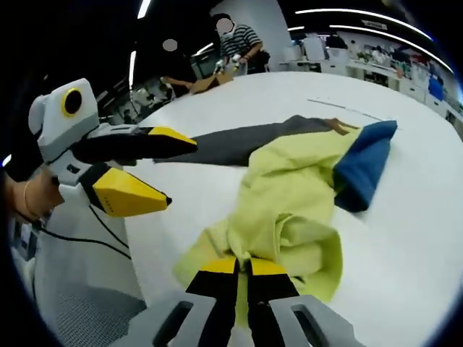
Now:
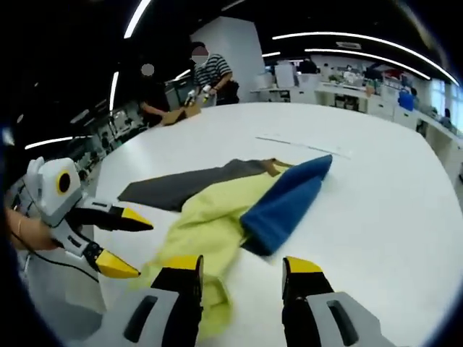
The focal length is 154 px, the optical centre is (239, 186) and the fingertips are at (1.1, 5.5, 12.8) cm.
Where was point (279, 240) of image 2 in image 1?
[370, 196]
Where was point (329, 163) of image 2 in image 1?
[395, 128]
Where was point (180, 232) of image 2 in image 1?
[267, 180]
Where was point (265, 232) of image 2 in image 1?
[360, 185]
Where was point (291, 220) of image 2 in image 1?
[374, 179]
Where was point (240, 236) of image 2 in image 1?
[332, 189]
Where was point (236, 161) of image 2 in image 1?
[297, 117]
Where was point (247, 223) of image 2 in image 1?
[342, 172]
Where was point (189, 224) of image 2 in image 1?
[277, 171]
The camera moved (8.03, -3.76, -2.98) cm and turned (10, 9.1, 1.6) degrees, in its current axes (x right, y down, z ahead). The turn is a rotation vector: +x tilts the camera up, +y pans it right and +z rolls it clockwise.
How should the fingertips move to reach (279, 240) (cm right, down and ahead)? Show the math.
In image 1: (370, 196)
Lens distortion: too large to triangulate
Depth ~ 17.9 cm
Right of the camera ~ 4.9 cm
Down from the camera ~ 6.8 cm
Offset = (right, down, depth) - fingertips = (4.9, 6.8, 17.9) - (1.1, 5.5, 12.8) = (3.8, 1.3, 5.1) cm
Is that point where the fingertips would close? no
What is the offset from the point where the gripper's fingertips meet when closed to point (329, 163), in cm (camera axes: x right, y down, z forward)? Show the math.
In image 1: (395, 128)
Lens distortion: too large to triangulate
Depth ~ 22.7 cm
Right of the camera ~ 15.3 cm
Down from the camera ~ -3.8 cm
Offset = (right, down, depth) - fingertips = (15.3, -3.8, 22.7) - (1.1, 5.5, 12.8) = (14.2, -9.3, 9.9) cm
Is that point where the fingertips would close? no
